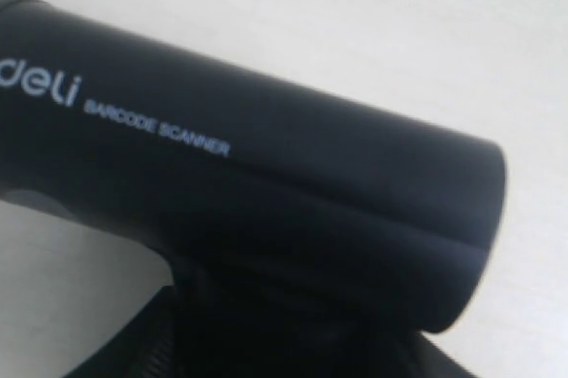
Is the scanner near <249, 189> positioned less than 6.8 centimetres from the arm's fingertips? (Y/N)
Y

